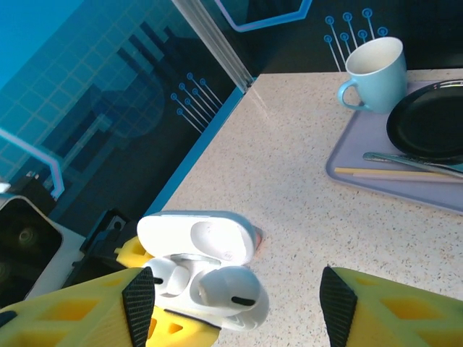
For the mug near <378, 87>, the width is 9.1cm.
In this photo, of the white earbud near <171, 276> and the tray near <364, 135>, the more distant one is the tray.
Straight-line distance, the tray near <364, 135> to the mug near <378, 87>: 8.6cm.
